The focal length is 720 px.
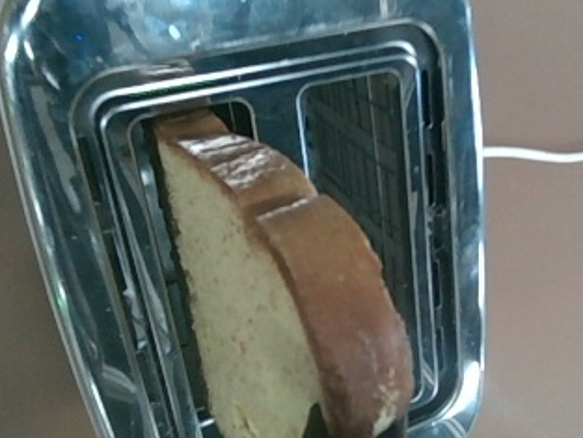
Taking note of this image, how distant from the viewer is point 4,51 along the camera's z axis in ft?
0.686

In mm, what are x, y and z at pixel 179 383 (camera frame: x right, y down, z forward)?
(-38, 57, 261)

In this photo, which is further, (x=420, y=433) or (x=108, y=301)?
(x=420, y=433)

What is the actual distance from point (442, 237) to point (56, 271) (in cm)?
13.8

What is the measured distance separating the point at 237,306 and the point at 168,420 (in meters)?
0.085

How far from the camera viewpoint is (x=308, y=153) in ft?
0.804

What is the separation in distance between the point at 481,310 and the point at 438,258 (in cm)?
3.5

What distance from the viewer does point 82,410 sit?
45.8 cm

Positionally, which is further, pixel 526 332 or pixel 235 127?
pixel 526 332

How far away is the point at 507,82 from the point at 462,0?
0.252 metres

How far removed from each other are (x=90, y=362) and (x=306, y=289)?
0.121 m

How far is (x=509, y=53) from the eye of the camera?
46.2 centimetres

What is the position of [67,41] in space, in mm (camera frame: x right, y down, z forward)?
(-61, -49, 208)

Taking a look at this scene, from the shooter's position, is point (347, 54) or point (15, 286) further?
point (15, 286)

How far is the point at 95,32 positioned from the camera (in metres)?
0.209

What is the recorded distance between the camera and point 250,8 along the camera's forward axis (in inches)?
8.51

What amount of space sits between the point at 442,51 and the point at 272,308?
0.119 metres

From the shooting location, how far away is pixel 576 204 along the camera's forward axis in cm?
52.8

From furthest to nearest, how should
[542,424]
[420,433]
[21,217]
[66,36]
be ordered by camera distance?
[542,424], [21,217], [420,433], [66,36]

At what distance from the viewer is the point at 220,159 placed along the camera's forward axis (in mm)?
197

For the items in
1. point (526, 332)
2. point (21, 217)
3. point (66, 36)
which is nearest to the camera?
point (66, 36)

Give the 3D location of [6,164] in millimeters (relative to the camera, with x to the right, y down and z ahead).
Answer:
(-143, -28, 392)

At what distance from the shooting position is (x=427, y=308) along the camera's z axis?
0.965ft
